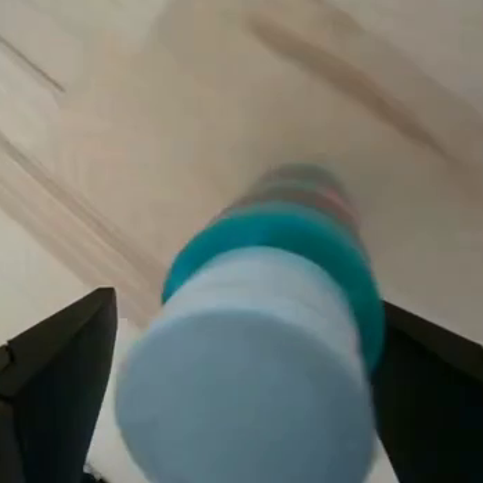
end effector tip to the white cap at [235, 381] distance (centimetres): 5.4
